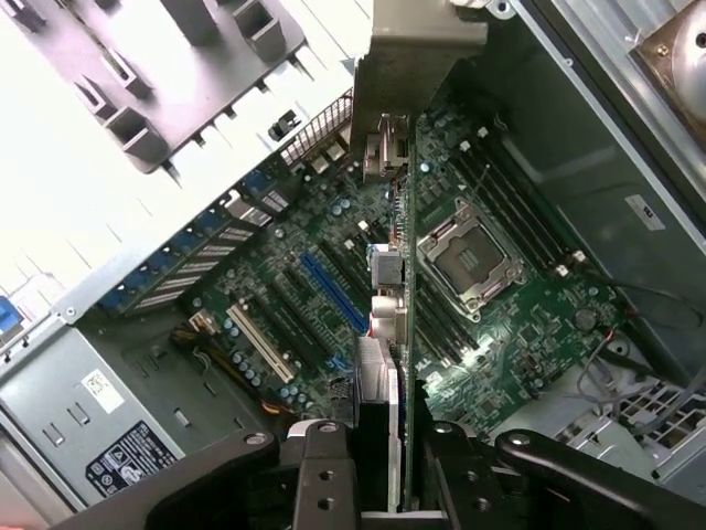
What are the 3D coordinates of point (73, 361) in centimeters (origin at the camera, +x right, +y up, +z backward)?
(-16.8, -5.5, -25.9)

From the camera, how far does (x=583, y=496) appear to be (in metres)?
0.09

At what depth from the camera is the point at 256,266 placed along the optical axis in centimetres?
40.3

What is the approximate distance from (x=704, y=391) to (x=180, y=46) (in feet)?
1.89

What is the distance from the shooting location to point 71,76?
0.41 m

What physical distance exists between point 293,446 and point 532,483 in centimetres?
5.7

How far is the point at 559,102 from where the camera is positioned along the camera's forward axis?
28.2cm

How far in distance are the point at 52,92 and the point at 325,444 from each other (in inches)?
18.77

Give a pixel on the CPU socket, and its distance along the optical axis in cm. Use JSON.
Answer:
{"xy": [470, 258], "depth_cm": 40.4}

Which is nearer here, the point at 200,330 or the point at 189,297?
the point at 200,330

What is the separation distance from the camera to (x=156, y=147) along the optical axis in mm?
402

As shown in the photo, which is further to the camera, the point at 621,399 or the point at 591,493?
the point at 621,399

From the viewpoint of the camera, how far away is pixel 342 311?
1.328ft

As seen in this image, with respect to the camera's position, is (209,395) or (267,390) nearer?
(209,395)

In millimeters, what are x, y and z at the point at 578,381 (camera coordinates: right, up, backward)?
(208, -101, -394)

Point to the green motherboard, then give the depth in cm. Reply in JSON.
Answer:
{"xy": [519, 319], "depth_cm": 40.7}

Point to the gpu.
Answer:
[387, 319]

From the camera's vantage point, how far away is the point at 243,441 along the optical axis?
3.93 inches

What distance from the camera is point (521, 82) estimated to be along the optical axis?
0.31 m

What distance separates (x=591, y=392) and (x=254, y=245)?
0.35 meters
